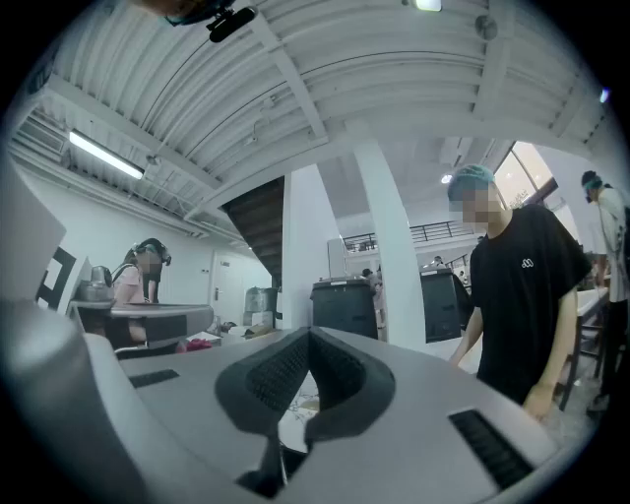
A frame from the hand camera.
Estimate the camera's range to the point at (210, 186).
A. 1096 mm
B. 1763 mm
B.

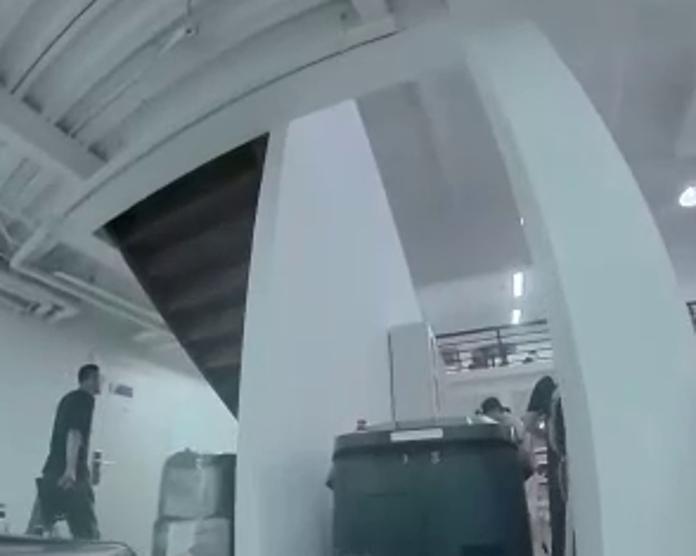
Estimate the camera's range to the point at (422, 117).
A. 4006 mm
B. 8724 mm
A.

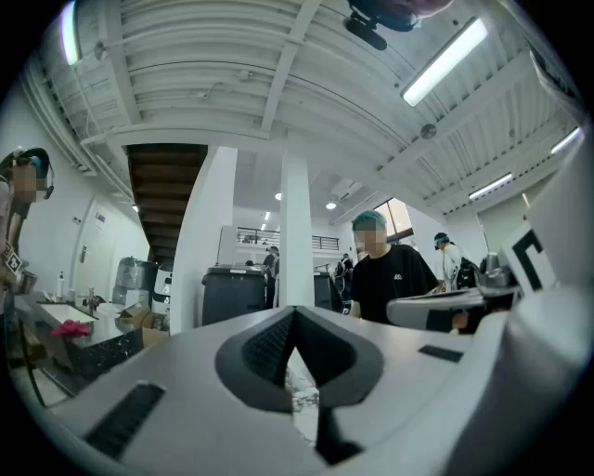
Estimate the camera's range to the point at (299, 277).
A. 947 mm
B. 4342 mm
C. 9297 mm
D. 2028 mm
A.

